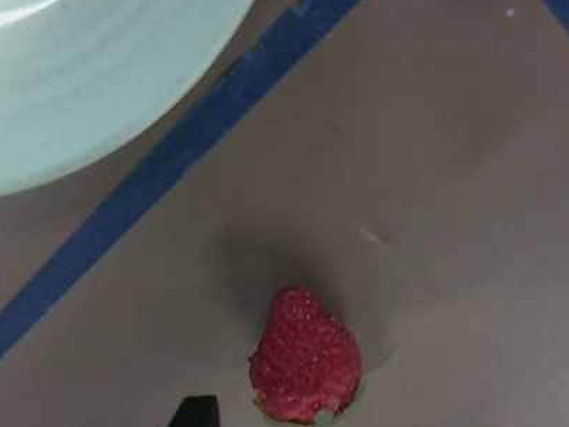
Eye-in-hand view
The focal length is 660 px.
Q: In a left-right mirrored copy of this photo, which side shows the plate located at (57,33), right or left?
A: right
Q: If the image were rotated a full 360 degrees, which side would the plate located at (57,33) be on, left or right?
A: left
